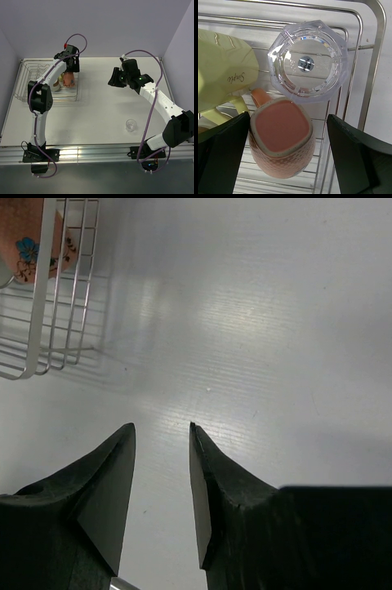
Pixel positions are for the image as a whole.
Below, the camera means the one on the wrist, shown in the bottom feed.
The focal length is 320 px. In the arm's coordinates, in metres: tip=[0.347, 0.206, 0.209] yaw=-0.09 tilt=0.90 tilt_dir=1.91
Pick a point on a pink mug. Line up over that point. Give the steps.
Pink mug: pixel (28, 239)
Going straight down, the gripper lands at: (259, 395)
Offset right in the image: about -0.209 m
Offset up in the image: about 0.158 m
Image right, in the arm's axes = (cos(yaw), sin(yaw)) = (cos(-0.09), sin(-0.09)) = (0.996, -0.090)
Image up, in the arm's axes = (-sin(yaw), cos(yaw)) = (0.090, 0.996)
Move = offset right * image right + offset up * image up = -0.209 * (0.996, -0.090) + 0.158 * (0.090, 0.996) = (-0.194, 0.176) m
Goal = tip + move = (0.347, 0.206) + (-0.194, 0.176) = (0.153, 0.382) m
Length of the move = sqrt((-0.194)^2 + 0.176^2) = 0.262 m
Lined up to begin with (within 0.02 m)? 0.262 >= 0.02, so no
